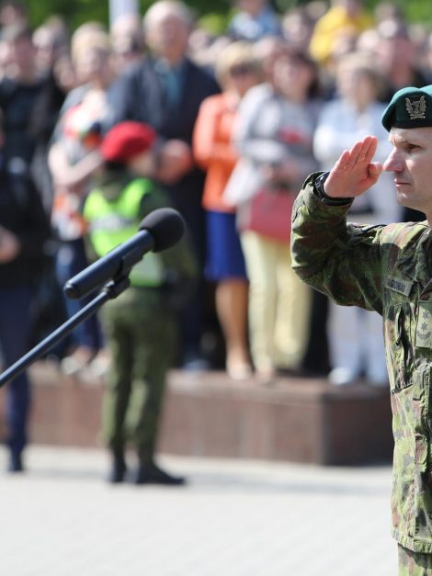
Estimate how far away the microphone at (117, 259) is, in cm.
814.8
